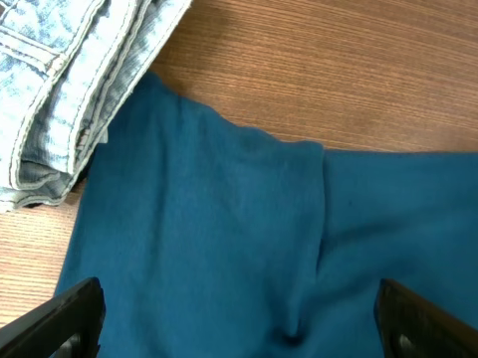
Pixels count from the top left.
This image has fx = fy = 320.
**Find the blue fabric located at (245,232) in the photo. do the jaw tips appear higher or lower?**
Lower

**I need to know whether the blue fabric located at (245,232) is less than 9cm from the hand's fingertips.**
No

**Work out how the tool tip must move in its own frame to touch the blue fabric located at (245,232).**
0.3cm right, 7.2cm down, 13.3cm forward

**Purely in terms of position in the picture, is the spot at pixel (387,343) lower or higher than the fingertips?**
Lower

